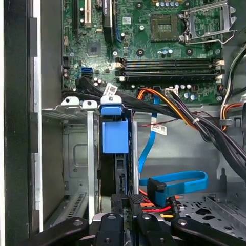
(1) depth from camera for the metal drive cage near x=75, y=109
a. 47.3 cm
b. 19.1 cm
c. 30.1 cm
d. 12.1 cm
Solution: b
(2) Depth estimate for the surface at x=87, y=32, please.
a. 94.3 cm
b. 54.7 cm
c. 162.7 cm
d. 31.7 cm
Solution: d
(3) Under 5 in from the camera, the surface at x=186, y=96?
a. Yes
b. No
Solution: b
